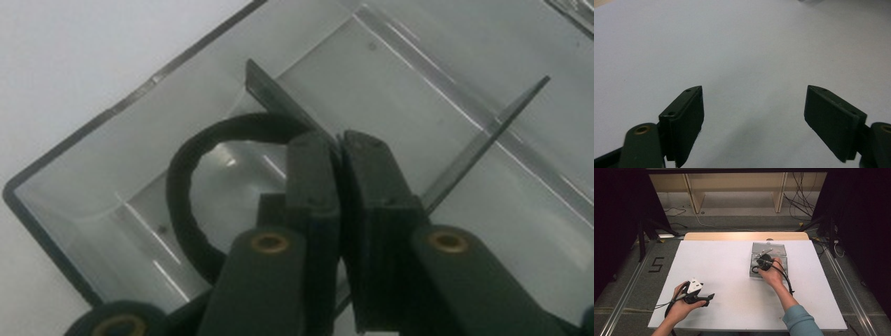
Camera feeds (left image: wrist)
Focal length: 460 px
camera-to-point at (x=122, y=89) distance - 14.3 centimeters
camera-to-point at (x=504, y=210) distance - 13.9 centimeters
camera-to-point at (x=122, y=269) distance - 12.7 centimeters
camera-to-point at (x=391, y=312) distance - 7.7 centimeters
camera-to-point at (x=47, y=310) distance - 12.3 centimeters
camera-to-point at (x=191, y=53) distance - 9.6 centimeters
estimated 3D distance, the point at (x=548, y=93) to the point at (x=191, y=53) - 10.5 centimeters
the point at (x=548, y=93) z distance from camera - 13.5 centimeters
